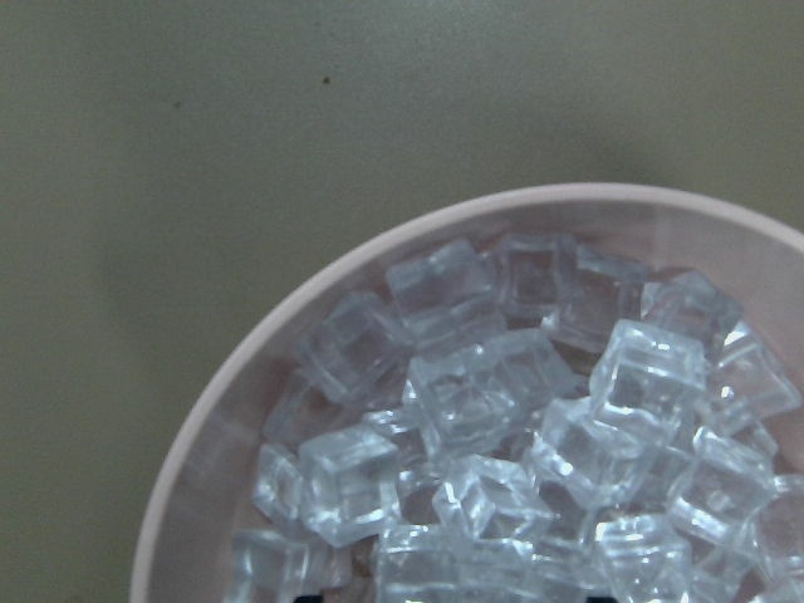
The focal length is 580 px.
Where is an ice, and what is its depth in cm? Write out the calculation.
Location: (349, 465)
Endpoints: (346, 428), (355, 541)
Size in the image = sqrt((355 - 346)**2 + (541 - 428)**2) = 113 px
Real size ~ 3.2 cm
Depth = focal length * real size / size in the image = 580 * 3.2 / 113 = 16.4 cm
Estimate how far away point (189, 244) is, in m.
0.215
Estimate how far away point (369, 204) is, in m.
0.217
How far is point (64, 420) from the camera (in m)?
0.219
